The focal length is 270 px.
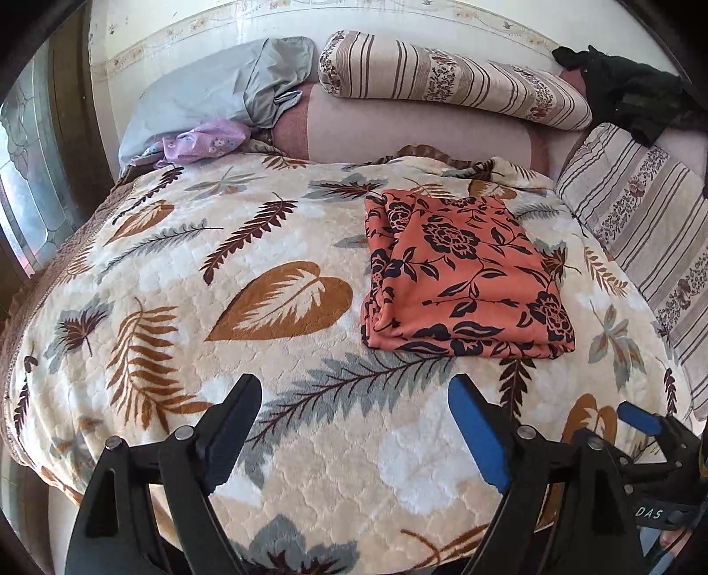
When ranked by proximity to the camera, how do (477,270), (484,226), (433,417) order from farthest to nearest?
(484,226), (477,270), (433,417)

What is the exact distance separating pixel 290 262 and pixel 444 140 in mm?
515

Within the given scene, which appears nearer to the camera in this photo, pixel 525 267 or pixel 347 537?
pixel 347 537

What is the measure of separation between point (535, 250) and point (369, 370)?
27.8 centimetres

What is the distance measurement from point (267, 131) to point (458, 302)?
65.0cm

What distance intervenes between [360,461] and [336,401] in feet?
0.177

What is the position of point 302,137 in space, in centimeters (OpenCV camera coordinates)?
(-12.4, -40.9, 56.8)

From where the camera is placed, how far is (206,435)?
0.224ft

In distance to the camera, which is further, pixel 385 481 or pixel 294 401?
pixel 294 401

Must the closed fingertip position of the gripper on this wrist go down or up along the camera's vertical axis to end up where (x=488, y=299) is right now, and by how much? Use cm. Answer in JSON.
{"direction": "up", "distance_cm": 4.0}

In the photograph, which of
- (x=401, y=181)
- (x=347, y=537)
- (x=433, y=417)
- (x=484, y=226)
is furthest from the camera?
(x=401, y=181)

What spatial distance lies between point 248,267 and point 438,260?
0.748 ft

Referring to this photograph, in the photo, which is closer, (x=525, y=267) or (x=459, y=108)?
(x=525, y=267)

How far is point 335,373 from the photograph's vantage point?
22.9 cm

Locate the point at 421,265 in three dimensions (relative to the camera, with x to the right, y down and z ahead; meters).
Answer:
(0.069, -0.039, 0.266)

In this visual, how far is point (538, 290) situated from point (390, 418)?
21.6 cm

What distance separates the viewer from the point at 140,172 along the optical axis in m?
0.515

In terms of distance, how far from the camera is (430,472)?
173 mm

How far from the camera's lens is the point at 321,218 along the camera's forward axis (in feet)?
1.305

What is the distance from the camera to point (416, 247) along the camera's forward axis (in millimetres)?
280

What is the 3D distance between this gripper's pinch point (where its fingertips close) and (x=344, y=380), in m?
0.099

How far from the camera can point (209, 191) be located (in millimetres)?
463

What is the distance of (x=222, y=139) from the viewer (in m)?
0.493

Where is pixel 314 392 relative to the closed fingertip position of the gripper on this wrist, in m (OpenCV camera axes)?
(-0.032, 0.039, 0.085)

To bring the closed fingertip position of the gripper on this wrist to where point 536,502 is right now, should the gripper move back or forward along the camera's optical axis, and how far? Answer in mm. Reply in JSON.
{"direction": "back", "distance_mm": 88}

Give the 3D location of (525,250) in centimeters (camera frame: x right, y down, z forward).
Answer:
(22.8, -7.1, 30.2)

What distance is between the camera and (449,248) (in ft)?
0.953
